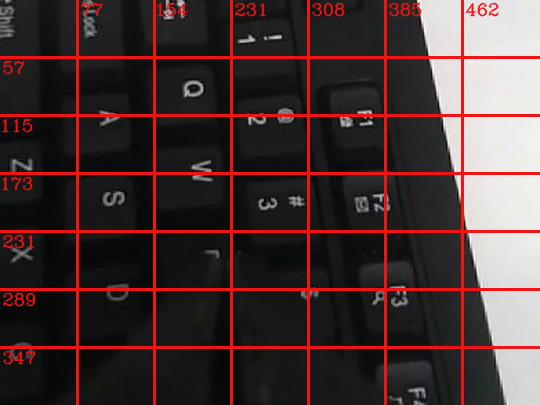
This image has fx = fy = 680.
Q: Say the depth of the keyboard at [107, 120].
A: 147 millimeters.
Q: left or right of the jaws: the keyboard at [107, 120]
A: Left.
